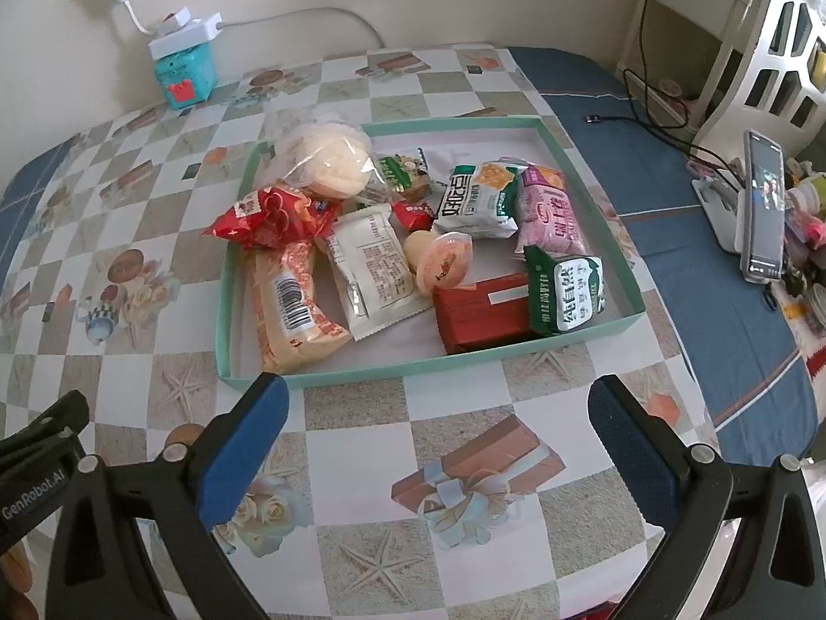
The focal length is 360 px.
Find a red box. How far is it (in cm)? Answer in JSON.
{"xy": [482, 317], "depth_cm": 22.1}
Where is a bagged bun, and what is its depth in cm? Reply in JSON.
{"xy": [329, 161], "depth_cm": 22.4}
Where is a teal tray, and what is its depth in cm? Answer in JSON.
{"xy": [429, 366], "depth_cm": 21.3}
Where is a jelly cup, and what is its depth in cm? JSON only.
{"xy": [443, 261], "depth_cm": 23.9}
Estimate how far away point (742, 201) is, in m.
0.273
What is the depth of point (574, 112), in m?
0.413
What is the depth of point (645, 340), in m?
0.245
